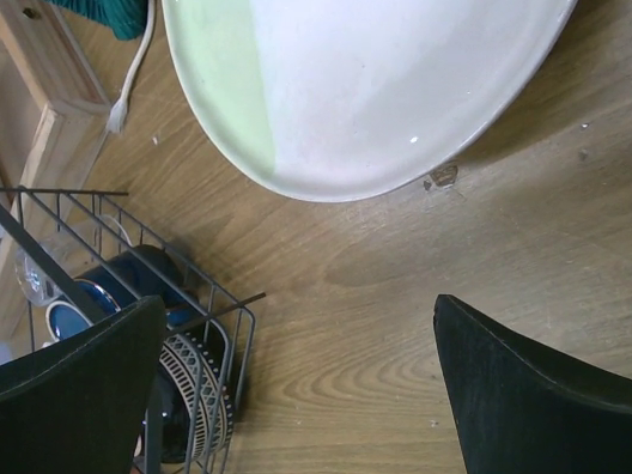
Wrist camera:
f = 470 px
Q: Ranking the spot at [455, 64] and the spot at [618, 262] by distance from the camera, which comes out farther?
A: the spot at [618, 262]
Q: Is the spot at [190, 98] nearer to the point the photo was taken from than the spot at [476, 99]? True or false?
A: false
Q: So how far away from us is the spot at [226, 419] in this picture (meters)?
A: 0.345 metres
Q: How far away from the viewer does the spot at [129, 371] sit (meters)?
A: 0.120 metres
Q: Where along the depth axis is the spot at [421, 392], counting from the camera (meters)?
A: 0.271 metres
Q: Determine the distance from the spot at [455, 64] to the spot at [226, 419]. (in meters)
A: 0.291 metres
